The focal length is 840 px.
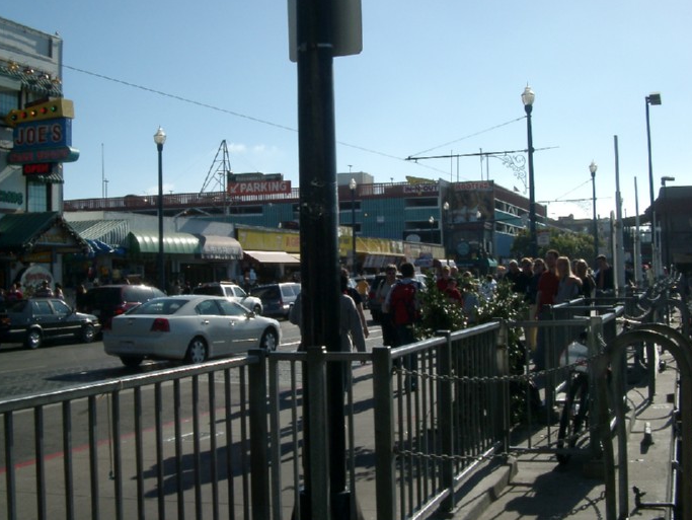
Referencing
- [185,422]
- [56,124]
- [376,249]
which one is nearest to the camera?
[185,422]

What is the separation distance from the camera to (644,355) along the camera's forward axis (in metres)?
11.6

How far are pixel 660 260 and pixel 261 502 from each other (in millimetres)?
34152

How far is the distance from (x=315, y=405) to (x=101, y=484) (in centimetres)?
151

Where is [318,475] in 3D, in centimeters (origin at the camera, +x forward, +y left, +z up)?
(463, 15, -119)

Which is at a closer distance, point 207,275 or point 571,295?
point 571,295

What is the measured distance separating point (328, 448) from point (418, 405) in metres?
0.70

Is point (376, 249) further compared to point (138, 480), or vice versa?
point (376, 249)

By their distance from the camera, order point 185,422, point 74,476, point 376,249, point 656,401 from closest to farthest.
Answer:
1. point 74,476
2. point 185,422
3. point 656,401
4. point 376,249

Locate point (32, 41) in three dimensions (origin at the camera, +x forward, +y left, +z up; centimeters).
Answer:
(3231, 1209, 845)

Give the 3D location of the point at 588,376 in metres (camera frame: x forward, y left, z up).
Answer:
(6.74, -1.94, -0.93)

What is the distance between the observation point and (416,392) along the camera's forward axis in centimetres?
515

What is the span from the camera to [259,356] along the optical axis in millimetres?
4497

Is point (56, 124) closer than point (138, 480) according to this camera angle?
No

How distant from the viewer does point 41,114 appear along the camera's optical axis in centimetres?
2943

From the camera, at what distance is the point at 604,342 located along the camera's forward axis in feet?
23.3

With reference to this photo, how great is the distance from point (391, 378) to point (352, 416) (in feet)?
1.11

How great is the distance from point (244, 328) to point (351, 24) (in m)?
13.2

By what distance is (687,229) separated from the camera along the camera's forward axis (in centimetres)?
2721

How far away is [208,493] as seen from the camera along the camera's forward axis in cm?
425

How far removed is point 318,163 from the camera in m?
5.12

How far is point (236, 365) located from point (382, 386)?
0.81 meters

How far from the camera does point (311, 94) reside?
5.15 meters
